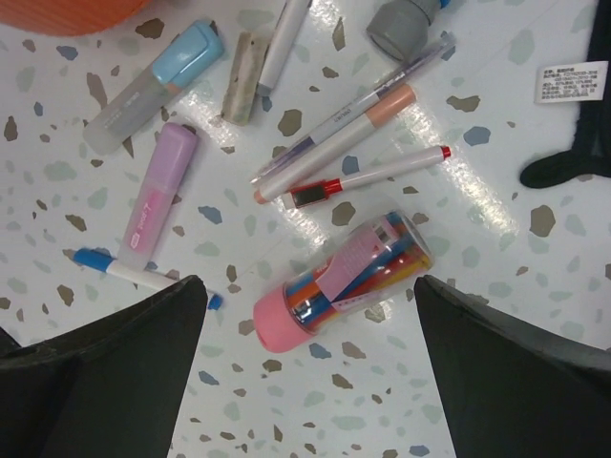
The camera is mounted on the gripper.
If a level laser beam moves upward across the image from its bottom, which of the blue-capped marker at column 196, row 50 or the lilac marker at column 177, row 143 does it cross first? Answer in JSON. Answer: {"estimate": "the lilac marker"}
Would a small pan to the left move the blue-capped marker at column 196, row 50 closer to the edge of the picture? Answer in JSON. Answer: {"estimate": "no"}
